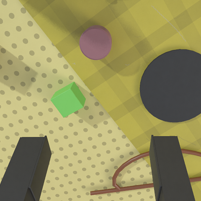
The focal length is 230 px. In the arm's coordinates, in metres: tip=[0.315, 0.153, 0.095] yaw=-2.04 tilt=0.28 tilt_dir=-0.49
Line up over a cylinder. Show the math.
Cylinder: at (96, 42)
Where the gripper would land: (107, 73)
Gap right in the picture ≈ -0.010 m
Gap up in the picture ≈ 0.041 m
Picture right, in the arm's axes = (cos(yaw), sin(yaw)) = (cos(-2.04), sin(-2.04)) = (-0.452, -0.892)
Picture up, in the arm's axes = (-sin(yaw), cos(yaw)) = (0.892, -0.452)
Move = gap right · picture right + gap up · picture up = -0.010 · (-0.452, -0.892) + 0.041 · (0.892, -0.452) = (0.041, -0.010) m
Target = tip + move = (0.315, 0.153) + (0.041, -0.010) = (0.356, 0.143) m
Distance to move = √(0.041² + (-0.010)²) = 0.042 m
Lined up before the move (within 0.02 m)? 0.042 ≥ 0.02, so no
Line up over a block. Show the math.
Block: at (68, 99)
Where the gripper would land: (107, 73)
Gap right in the picture ≈ -0.043 m
Gap up in the picture ≈ -0.023 m
Picture right, in the arm's axes = (cos(yaw), sin(yaw)) = (cos(-2.04), sin(-2.04)) = (-0.452, -0.892)
Picture up, in the arm's axes = (-sin(yaw), cos(yaw)) = (0.892, -0.452)
Move = gap right · picture right + gap up · picture up = -0.043 · (-0.452, -0.892) + (-0.023) · (0.892, -0.452) = (-0.001, 0.049) m
Target = tip + move = (0.315, 0.153) + (-0.001, 0.049) = (0.314, 0.202) m
Distance to move = √((-0.001)² + 0.049²) = 0.049 m
Lined up before the move (within 0.02 m)? 0.049 ≥ 0.02, so no
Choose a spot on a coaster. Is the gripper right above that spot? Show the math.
Coaster: at (178, 85)
Where the gripper would land: (107, 73)
Gap right in the picture ≈ 0.085 m
Gap up in the picture ≈ -0.014 m
Picture right, in the arm's axes = (cos(yaw), sin(yaw)) = (cos(-2.04), sin(-2.04)) = (-0.452, -0.892)
Picture up, in the arm's axes = (-sin(yaw), cos(yaw)) = (0.892, -0.452)
Move = gap right · picture right + gap up · picture up = 0.085 · (-0.452, -0.892) + (-0.014) · (0.892, -0.452) = (-0.051, -0.069) m
Target = tip + move = (0.315, 0.153) + (-0.051, -0.069) = (0.264, 0.084) m
Distance to move = √((-0.051)² + (-0.069)²) = 0.086 m
Lined up (within 0.02 m)? 0.086 ≥ 0.02, so no
